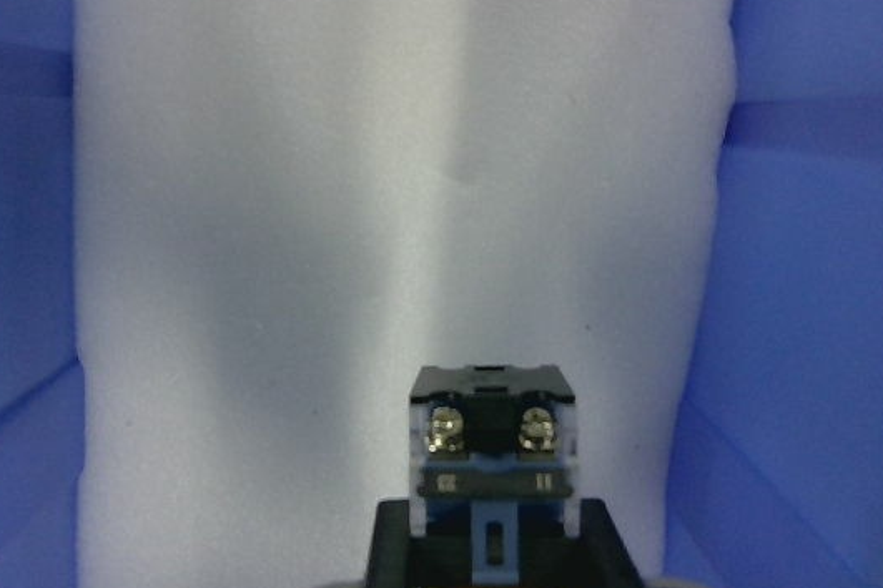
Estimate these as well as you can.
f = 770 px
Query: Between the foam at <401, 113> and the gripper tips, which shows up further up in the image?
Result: the foam at <401, 113>
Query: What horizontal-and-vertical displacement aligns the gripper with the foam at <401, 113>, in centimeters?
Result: 2.1 cm to the left, 9.4 cm up
